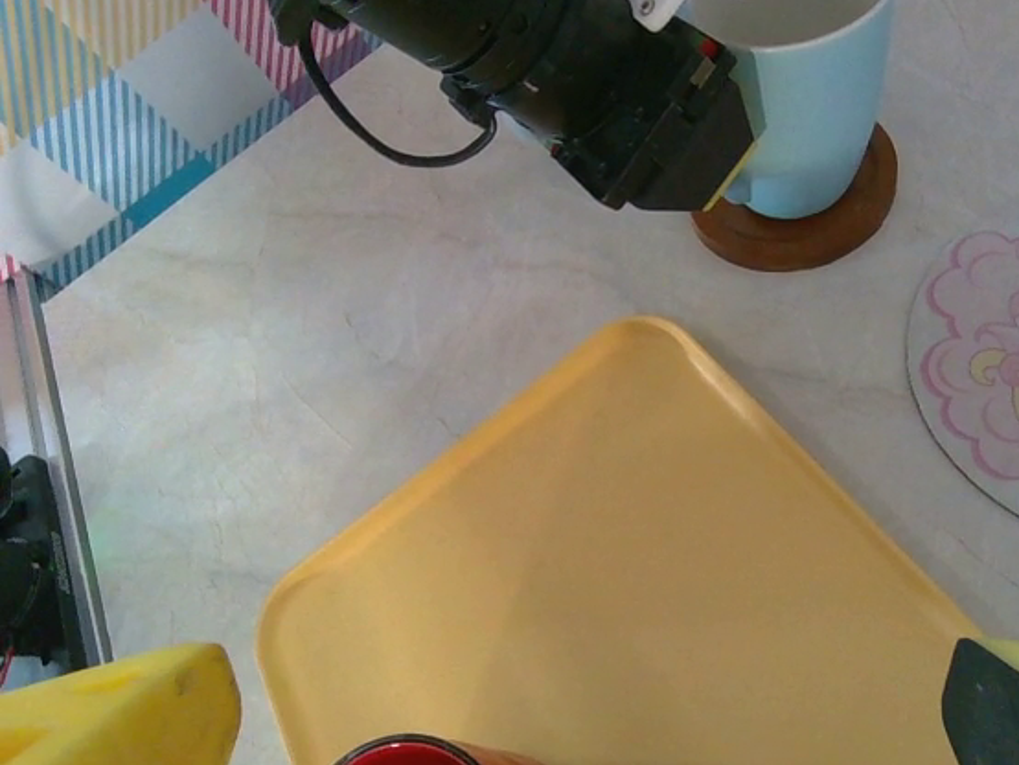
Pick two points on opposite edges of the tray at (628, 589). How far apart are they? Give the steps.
Actual size ~ 30.6 cm
Edge pixels: (282, 582), (929, 582)
Apparent size = 929 - 282 = 647 px
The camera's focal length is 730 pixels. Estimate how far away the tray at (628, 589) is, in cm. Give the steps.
Distance = focal length * actual size / apparent size = 730 * 30.6 / 647 = 34.5 cm
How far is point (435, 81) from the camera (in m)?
0.54
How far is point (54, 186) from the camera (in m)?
0.58
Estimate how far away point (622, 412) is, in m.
0.36
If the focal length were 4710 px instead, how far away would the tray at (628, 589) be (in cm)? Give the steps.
Distance = focal length * actual size / apparent size = 4710 * 30.6 / 647 = 222.8 cm
